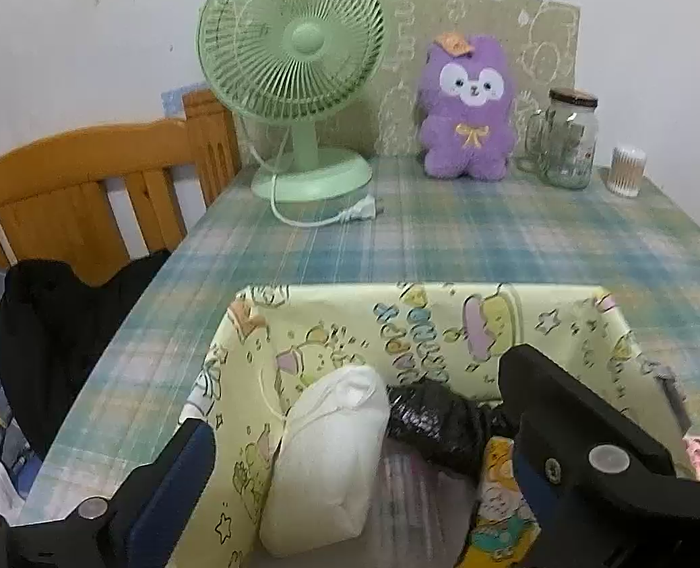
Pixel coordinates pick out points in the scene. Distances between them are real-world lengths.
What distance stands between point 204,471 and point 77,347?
28.60 inches

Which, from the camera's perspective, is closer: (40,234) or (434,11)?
(434,11)

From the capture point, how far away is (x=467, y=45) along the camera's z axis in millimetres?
510

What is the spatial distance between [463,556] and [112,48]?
815 millimetres

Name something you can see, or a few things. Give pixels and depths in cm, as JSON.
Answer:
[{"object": "white soft pouch", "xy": [330, 467], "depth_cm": 15.9}]

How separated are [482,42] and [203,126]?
44.6 centimetres

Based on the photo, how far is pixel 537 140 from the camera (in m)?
0.582

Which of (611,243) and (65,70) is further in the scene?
(65,70)

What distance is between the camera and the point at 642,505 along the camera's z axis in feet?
0.135

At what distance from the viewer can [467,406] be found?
0.203 meters

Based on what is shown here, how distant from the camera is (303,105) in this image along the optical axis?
17.17 inches

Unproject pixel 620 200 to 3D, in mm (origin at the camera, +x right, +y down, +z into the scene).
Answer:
(395, -130, 507)

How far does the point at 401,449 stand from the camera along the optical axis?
21.7 cm

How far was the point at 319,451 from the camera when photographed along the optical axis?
0.167m

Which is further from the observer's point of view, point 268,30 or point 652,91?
point 652,91

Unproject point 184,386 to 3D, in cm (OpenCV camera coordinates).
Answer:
(-12.3, 7.4, 28.2)

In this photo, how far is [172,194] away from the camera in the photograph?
706 millimetres

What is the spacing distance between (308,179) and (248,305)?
36.4 cm
